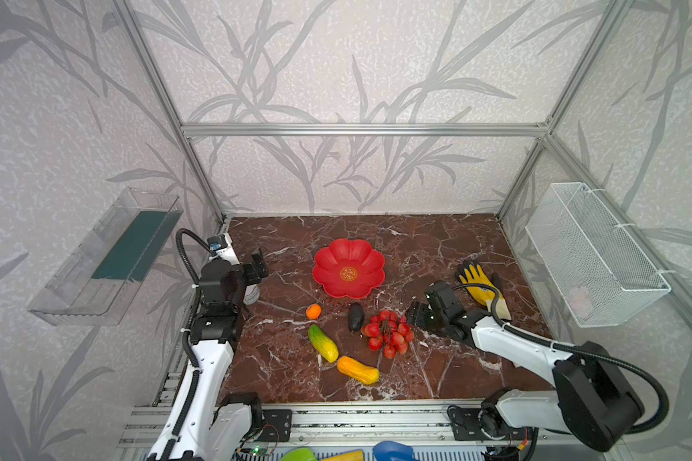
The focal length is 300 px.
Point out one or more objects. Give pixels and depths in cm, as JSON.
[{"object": "dark fake avocado", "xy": [356, 311], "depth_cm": 92.6}, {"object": "yellow orange fake squash", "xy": [368, 374], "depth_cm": 80.0}, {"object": "white wire mesh basket", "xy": [603, 271], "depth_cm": 64.2}]
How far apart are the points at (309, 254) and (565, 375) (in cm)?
83.6
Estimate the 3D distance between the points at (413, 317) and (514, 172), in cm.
72.4
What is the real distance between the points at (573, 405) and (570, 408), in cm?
1.2
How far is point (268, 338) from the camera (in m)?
0.904
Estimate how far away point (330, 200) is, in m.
1.229
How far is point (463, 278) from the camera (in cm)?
102.4
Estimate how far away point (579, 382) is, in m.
0.430
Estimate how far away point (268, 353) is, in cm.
87.8
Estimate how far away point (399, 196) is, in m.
1.218
